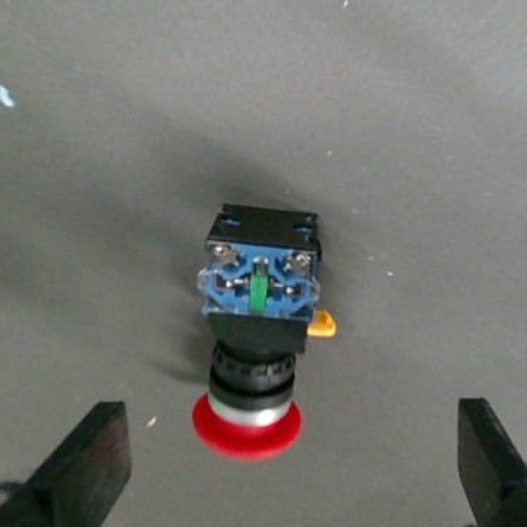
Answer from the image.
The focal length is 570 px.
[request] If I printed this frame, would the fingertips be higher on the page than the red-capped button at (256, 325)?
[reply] No.
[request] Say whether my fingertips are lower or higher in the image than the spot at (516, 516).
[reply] Higher.
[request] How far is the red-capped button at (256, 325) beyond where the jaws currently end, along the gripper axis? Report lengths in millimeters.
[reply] 15 millimeters.
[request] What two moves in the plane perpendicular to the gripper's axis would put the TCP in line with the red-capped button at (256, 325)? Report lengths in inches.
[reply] 0.5 inches left, then 1.1 inches up.
